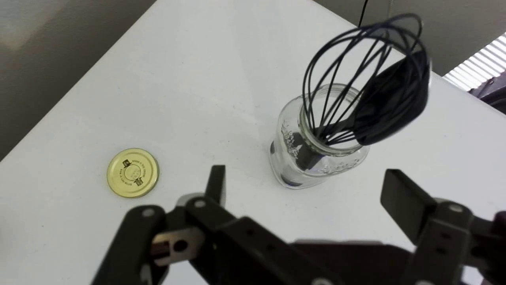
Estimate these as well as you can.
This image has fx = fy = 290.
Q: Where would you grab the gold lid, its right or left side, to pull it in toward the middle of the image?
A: Right.
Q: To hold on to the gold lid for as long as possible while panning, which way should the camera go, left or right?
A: Left.
